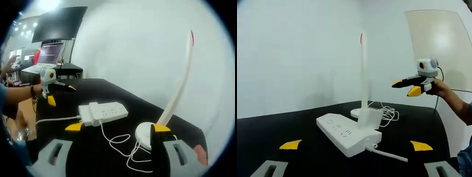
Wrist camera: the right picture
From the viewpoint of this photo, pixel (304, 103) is 54 cm away.
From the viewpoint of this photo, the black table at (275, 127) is 24 cm away.
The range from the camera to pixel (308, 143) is 19 cm.
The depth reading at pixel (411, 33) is 63 cm.
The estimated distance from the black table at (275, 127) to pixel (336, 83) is 53 cm.
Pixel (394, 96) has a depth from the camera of 75 cm.
